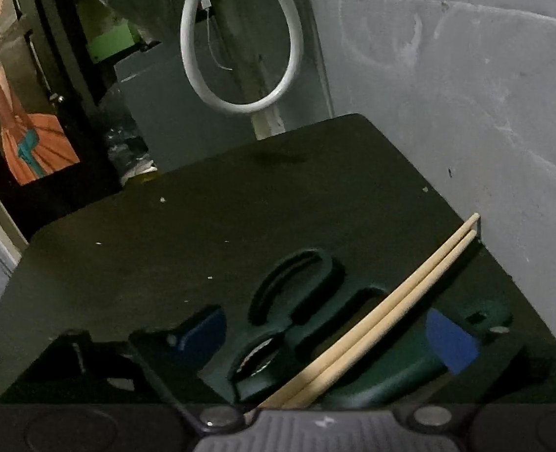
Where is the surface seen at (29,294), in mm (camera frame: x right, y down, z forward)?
(-278, 74, 334)

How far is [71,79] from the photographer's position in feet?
4.45

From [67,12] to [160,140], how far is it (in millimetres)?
1124

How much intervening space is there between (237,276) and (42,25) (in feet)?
5.15

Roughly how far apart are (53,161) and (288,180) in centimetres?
160.0

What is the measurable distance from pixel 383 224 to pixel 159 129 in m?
0.96

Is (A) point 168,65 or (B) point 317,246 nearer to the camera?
(B) point 317,246

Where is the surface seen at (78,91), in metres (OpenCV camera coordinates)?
(-0.940, -0.608, 1.438)

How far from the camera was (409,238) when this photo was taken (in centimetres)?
22.7

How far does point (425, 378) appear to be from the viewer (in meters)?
0.13

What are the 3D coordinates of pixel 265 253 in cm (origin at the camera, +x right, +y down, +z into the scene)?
(-0.9, 1.9, 26.3)

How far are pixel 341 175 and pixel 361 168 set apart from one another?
18 millimetres

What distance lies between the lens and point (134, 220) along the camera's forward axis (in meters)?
0.37

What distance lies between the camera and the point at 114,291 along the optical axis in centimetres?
28.6

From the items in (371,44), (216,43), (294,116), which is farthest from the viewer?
(216,43)

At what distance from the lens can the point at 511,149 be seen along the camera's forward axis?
15.4cm

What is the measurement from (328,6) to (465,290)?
15.07 inches

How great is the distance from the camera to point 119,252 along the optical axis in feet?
1.09

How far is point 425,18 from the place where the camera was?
189mm

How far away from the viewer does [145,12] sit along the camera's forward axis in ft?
1.49

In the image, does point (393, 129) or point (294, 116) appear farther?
point (294, 116)

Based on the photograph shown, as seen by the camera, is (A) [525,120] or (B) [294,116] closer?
(A) [525,120]

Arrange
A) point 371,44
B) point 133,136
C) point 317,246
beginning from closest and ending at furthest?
point 317,246
point 371,44
point 133,136
